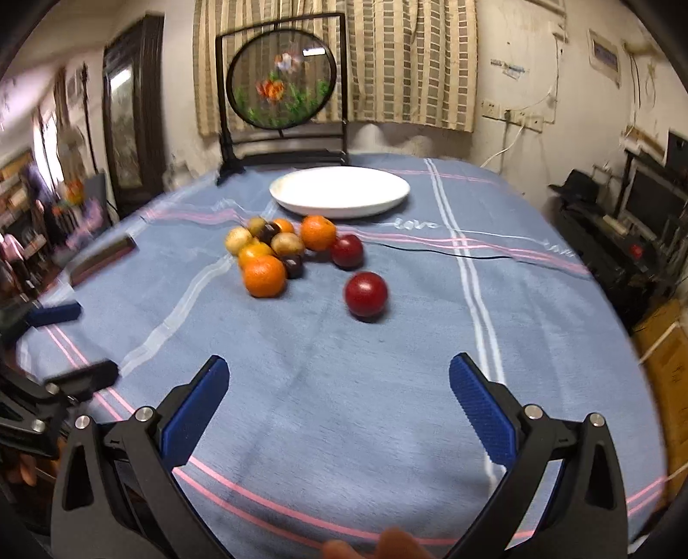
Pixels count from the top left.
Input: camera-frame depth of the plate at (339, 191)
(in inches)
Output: 20.0 in
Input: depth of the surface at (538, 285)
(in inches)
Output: 10.3 in
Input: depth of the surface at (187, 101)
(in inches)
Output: 44.7 in
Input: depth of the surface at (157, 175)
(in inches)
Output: 50.1 in
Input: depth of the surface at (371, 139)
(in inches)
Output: 45.8 in
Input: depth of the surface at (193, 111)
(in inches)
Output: 46.4 in
